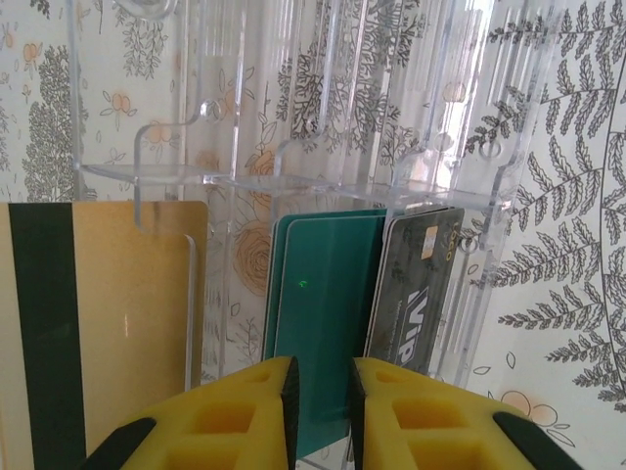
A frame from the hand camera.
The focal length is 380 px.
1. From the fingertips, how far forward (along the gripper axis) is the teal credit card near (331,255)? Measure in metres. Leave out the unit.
0.024
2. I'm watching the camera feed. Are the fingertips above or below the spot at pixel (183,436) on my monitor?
above
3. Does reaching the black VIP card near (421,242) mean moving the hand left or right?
right
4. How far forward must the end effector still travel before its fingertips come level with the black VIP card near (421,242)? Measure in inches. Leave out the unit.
1.6
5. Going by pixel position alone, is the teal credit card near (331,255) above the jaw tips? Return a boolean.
true
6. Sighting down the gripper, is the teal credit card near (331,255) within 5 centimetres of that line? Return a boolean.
true
